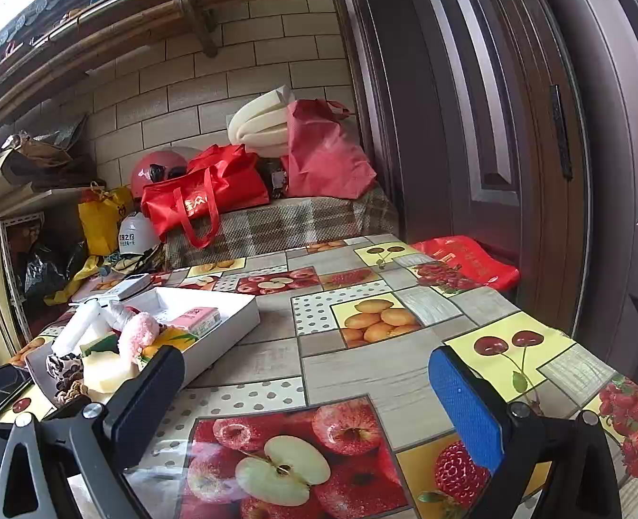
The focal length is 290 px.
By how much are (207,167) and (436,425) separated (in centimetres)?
87.1

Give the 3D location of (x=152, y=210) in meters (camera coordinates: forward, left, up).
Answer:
(0.819, 0.529, 0.159)

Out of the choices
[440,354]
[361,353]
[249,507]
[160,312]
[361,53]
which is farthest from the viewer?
[361,53]

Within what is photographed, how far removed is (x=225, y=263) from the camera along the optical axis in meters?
0.750

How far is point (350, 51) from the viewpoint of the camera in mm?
913

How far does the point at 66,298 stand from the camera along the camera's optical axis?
34.33 inches

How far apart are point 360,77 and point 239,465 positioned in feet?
3.698

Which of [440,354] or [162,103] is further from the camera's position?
[162,103]

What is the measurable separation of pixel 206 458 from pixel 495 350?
0.294 metres

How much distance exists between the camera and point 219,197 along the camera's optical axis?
80.9 centimetres

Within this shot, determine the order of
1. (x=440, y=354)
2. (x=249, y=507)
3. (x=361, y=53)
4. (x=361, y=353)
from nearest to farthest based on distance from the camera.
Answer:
(x=440, y=354), (x=249, y=507), (x=361, y=353), (x=361, y=53)

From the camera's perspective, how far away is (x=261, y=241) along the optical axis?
88.0 cm

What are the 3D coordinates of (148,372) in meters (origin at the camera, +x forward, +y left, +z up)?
(0.081, 0.057, -0.038)

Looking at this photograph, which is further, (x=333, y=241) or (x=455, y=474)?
(x=333, y=241)

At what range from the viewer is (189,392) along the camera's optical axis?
10.50 inches

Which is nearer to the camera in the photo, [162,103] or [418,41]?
[418,41]

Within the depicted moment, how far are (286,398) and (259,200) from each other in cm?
72.8

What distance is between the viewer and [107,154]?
1.026 meters

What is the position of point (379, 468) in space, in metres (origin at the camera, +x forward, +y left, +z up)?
(0.164, -0.044, -0.145)

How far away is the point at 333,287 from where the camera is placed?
0.504 meters

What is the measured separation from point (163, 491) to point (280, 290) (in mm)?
399

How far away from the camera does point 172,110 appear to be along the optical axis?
1037mm

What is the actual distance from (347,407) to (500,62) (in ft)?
2.516
